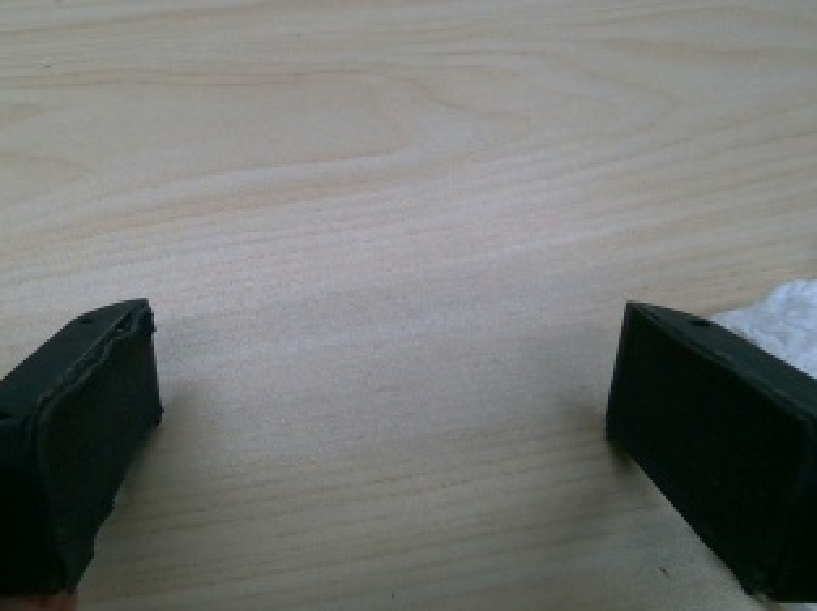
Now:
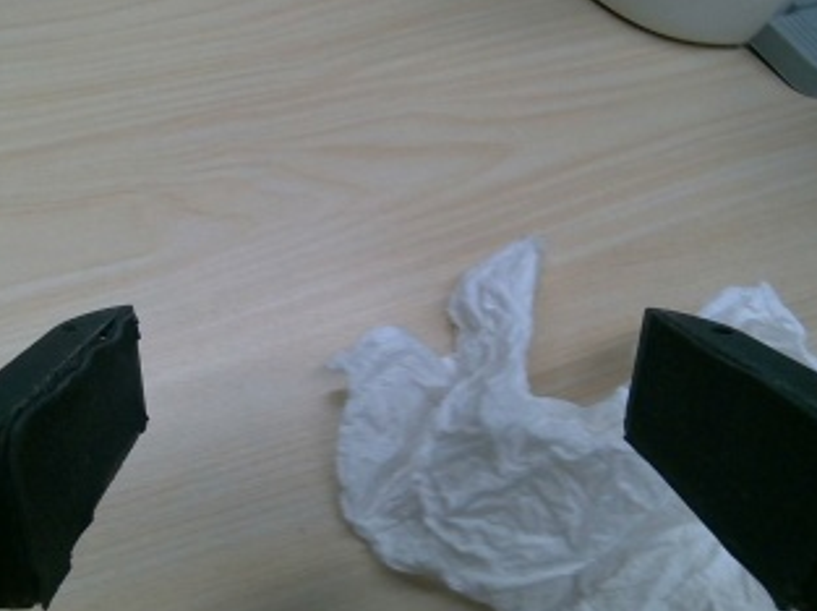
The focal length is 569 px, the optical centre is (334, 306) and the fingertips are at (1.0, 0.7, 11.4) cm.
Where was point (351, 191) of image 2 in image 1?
[661, 100]
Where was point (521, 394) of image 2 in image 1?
out of view
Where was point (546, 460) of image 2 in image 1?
out of view
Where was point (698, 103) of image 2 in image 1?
out of view
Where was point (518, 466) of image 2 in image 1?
out of view
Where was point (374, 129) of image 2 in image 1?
[680, 24]
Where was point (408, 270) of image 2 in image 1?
[761, 211]
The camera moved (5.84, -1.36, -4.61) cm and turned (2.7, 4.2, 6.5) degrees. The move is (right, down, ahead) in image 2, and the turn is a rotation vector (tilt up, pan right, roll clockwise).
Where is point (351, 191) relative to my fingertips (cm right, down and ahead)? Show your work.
In image 1: (661, 100)
Lens distortion: small
Without the rotation = (661, 100) rotated by (-2.7, -4.2, -6.5) degrees = (581, 105)
Parallax in x = 581 - 351 = 230 px
Pixels from centre = 581 - 334 = 247 px
Depth = (focal length * move right - pixels from centre * move ahead) / parallax = (569 * 5.84 - 247 * (-4.61)) / 230 = (3322.96 - (-1138.67)) / 230 = 4461.63 / 230 = 19.4 cm
Right of the camera = (x - centre x) * depth / focal length = (351 - 334) * 19.4 / 569 = 0.6 cm
Down from the camera = (y - centre y) * depth / focal length = (191 - 306) * 19.4 / 569 = -3.9 cm
Offset = (right, down, depth) - fingertips = (0.6, -3.9, 19.4) - (1.0, 0.7, 11.4) = (-0.4, -4.6, 8.0) cm
Between the fingers? no
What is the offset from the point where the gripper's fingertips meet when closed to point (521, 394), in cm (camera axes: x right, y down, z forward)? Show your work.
In image 1: out of view, so can't triangulate
Depth ~ 14.7 cm
Right of the camera = (x - centre x) * depth / focal length = (521 - 334) * 14.7 / 569 = 4.8 cm
Down from the camera = (y - centre y) * depth / focal length = (394 - 306) * 14.7 / 569 = 2.3 cm
Offset = (right, down, depth) - fingertips = (4.8, 2.3, 14.7) - (1.0, 0.7, 11.4) = (3.8, 1.6, 3.3) cm
Between the fingers? no
